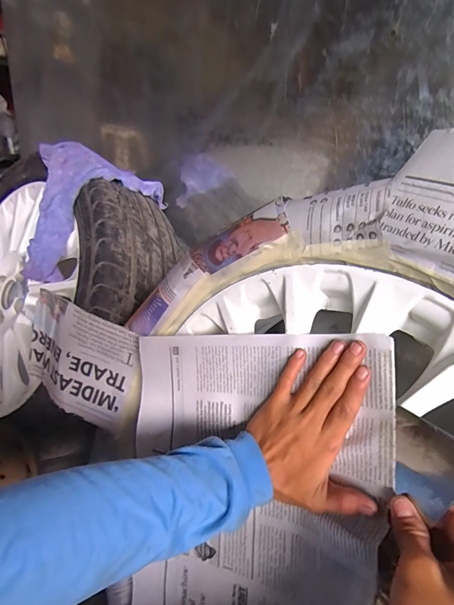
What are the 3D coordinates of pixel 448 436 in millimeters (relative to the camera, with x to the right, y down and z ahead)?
(154, 93, 238)

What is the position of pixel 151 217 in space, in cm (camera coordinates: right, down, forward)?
(-13.5, -15.2, 60.9)

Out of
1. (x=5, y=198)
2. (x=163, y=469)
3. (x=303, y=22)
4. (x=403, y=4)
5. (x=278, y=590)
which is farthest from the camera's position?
(x=5, y=198)

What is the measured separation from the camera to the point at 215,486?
282 millimetres

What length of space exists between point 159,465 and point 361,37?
526 mm

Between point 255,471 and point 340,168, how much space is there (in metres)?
0.400

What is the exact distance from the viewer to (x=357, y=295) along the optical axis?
12.29 inches

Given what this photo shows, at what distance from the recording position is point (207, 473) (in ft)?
0.943

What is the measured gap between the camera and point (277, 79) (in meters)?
0.499

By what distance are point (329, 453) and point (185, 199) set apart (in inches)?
23.69

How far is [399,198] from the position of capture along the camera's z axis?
0.280 m

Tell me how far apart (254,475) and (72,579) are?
14.6 cm

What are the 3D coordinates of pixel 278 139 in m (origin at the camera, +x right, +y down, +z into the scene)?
(0.079, -0.249, 0.525)

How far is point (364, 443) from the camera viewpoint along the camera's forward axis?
283mm

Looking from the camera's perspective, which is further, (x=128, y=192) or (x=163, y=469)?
(x=128, y=192)

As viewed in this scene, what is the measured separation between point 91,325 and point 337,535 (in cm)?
35.0

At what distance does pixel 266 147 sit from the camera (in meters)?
0.542

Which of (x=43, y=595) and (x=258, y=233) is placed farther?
(x=258, y=233)

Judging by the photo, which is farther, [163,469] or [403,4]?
[403,4]

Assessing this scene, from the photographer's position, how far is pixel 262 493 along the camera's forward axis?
29.6 cm

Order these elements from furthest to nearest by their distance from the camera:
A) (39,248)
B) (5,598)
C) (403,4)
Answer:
(39,248) > (403,4) > (5,598)

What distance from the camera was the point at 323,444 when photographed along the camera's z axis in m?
0.287

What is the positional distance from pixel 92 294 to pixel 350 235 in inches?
13.98
